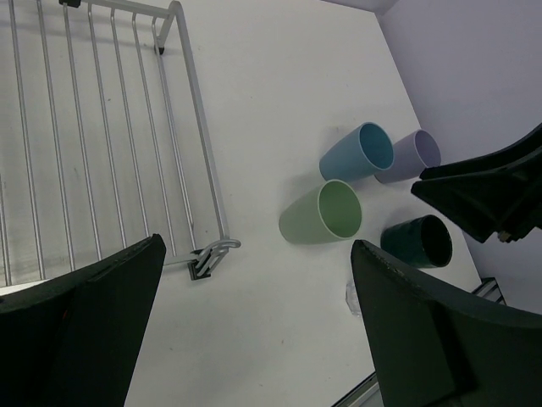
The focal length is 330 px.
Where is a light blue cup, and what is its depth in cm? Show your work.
Pixel: (345, 163)
Edge pixels: (321, 173), (390, 139)
Size in pixels = sqrt((390 - 321)**2 + (173 - 139)**2) = 77 px
Actual size ~ 12.0 cm
Distance from the camera = focal length * actual size / size in pixels = 330 * 12.0 / 77 = 51.4 cm
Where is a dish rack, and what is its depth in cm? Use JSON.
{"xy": [95, 171], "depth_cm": 37.3}
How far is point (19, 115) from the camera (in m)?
0.347
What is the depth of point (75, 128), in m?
0.374
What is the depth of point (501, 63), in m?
0.672
